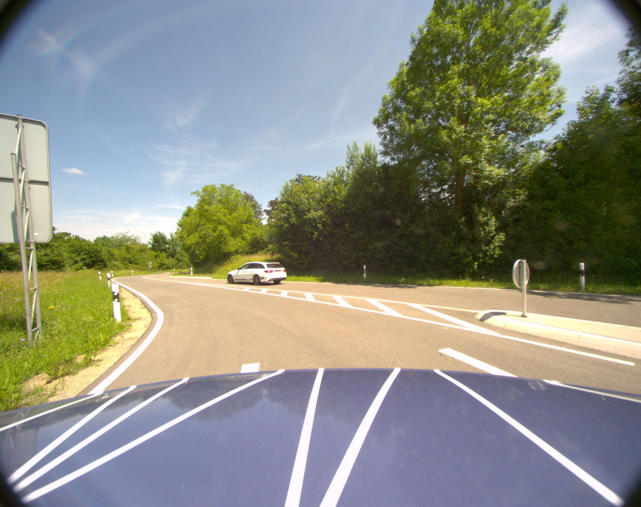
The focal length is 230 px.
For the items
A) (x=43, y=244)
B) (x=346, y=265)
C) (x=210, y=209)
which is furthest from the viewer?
(x=210, y=209)

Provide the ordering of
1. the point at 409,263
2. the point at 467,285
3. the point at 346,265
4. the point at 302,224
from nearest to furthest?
the point at 467,285 < the point at 409,263 < the point at 346,265 < the point at 302,224

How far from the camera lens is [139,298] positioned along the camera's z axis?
1062 centimetres

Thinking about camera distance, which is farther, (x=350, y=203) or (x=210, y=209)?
(x=210, y=209)

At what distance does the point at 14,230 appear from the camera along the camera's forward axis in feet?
14.6

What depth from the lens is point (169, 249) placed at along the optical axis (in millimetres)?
67993

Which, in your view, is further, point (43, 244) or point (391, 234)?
point (391, 234)

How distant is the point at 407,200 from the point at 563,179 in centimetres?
799

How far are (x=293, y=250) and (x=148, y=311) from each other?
47.0 feet

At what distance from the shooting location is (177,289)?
45.6ft

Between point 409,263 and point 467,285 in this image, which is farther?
point 409,263

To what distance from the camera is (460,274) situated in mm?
13215

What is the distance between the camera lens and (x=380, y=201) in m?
16.3

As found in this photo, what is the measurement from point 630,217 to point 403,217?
30.5ft

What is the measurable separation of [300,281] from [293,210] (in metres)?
6.86

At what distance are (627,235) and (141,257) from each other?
247 feet

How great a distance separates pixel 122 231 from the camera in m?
72.3

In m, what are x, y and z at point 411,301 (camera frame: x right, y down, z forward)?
(3.19, 1.63, 7.99)

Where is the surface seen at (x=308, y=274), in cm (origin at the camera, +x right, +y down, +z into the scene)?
(-117, 160, 1973)

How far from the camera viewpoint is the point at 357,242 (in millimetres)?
17530

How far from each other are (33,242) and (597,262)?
731 inches

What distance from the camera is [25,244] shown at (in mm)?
4484

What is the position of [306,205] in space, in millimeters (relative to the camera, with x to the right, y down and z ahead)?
(-1190, -4011, 17977)
